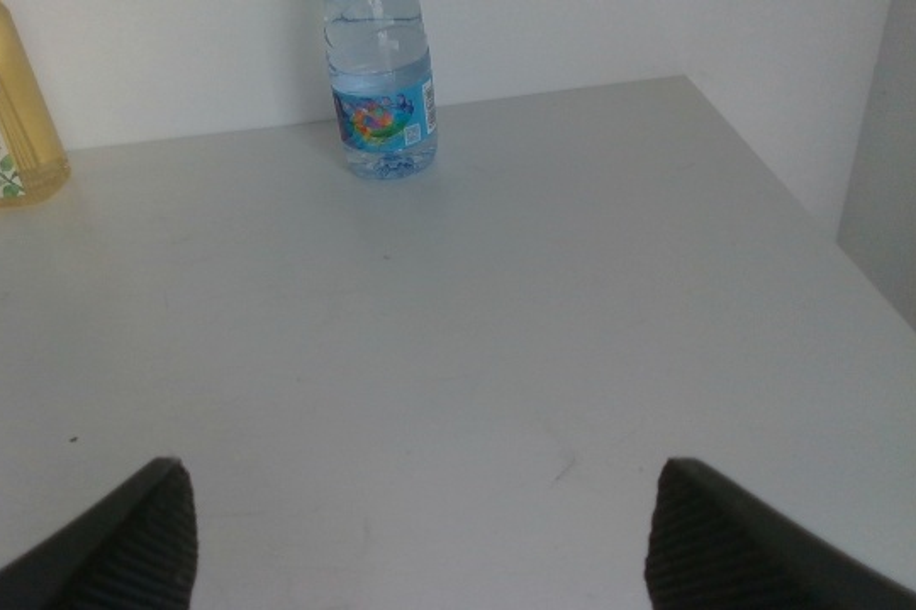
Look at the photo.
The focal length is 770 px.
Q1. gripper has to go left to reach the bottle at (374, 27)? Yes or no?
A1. yes

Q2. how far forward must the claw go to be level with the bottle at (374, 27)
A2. 39 cm

